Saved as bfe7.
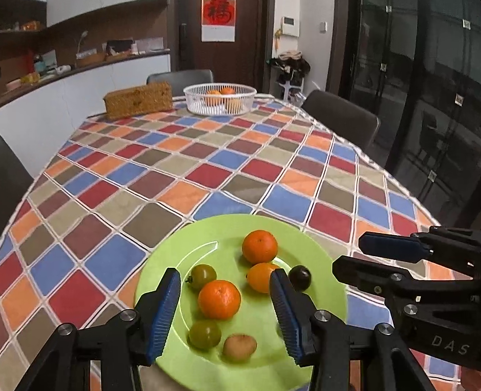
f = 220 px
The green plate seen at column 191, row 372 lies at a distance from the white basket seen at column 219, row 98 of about 72 centimetres.
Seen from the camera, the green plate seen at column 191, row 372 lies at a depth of 14 centimetres.
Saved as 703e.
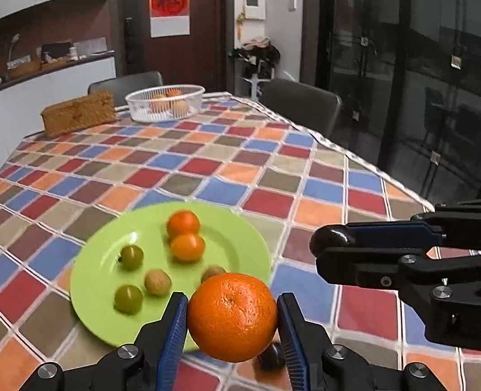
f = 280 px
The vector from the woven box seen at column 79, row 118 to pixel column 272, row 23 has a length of 188 centimetres.
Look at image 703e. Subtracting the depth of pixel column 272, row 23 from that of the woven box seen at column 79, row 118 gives -123 centimetres.
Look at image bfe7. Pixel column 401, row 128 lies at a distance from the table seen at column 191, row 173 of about 141 centimetres.
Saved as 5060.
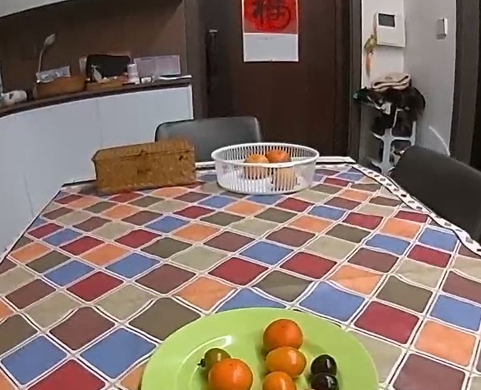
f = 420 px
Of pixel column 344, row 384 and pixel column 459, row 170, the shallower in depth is pixel column 344, row 384.
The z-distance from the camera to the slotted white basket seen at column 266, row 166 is 90 centimetres.
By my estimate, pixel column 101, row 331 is 46 centimetres from the camera.
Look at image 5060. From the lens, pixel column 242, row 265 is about 61 centimetres away.
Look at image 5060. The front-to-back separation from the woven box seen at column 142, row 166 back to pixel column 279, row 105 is 152 centimetres.
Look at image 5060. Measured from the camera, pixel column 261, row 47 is 242 centimetres away.
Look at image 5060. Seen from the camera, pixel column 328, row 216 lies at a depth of 80 centimetres.
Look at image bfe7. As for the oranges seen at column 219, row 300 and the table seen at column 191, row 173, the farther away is the table.
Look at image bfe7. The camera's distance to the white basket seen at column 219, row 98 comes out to 69 centimetres.
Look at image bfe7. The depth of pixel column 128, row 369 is 4 centimetres.
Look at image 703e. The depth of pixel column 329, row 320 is 24 centimetres.
